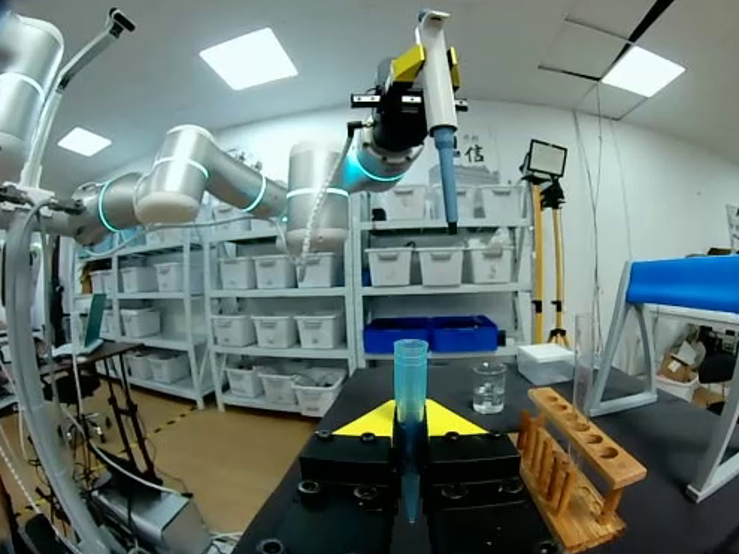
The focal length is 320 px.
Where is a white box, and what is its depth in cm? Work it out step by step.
Position in the image: (387, 262)
Opposite edges: (368, 268), (409, 266)
Apparent span = √((409 − 368)² + (268 − 266)²) = 41 px
Actual span ≈ 25.0 cm
Distance = focal length × actual span / apparent span = 320 × 25.0 / 41 = 195.1 cm
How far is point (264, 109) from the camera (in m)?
2.404
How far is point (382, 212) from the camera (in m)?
2.171
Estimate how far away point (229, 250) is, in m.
2.490
